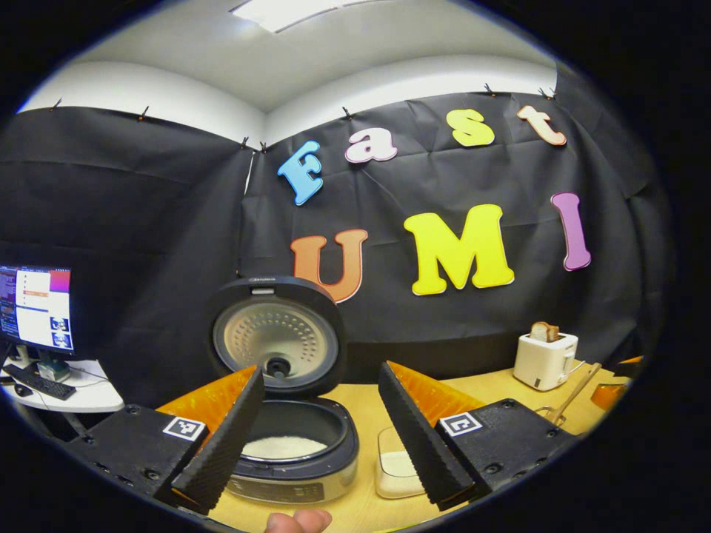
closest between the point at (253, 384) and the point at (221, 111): point at (253, 384)
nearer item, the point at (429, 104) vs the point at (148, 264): point at (148, 264)
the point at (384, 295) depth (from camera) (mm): 757
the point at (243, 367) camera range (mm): 318
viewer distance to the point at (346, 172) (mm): 879
